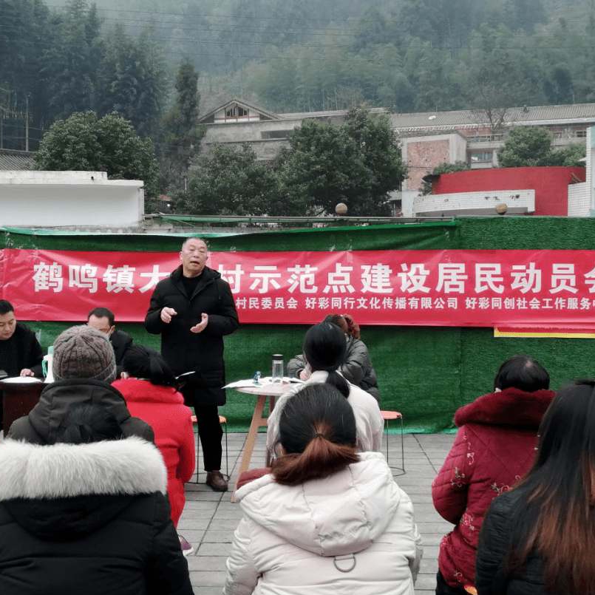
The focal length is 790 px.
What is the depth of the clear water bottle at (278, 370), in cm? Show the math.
Endpoints: (277, 353), (277, 383)
True span ≈ 22.3 cm
Span in pixels = 383 − 353 = 30 px
Depth = focal length × true span ÷ span in pixels = 790 × 22.3 ÷ 30 = 587.2 cm
